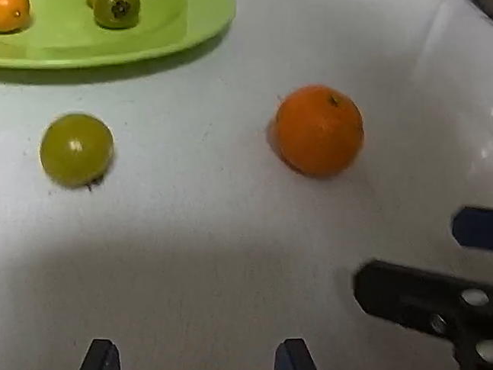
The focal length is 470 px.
<question>The small orange at (316,127) is the destination. Which way should the green plate at (62,37) be pushed: left or right?</question>
<answer>Right.</answer>
<question>Estimate the width of the small orange at (316,127): is it below 1 inch? Write 1 for yes and 0 for no.</question>
<answer>0</answer>
<question>Hey, in this wrist-cam shot, is the green plate at (62,37) down or up from the small orange at (316,127)?</question>
<answer>Up.</answer>
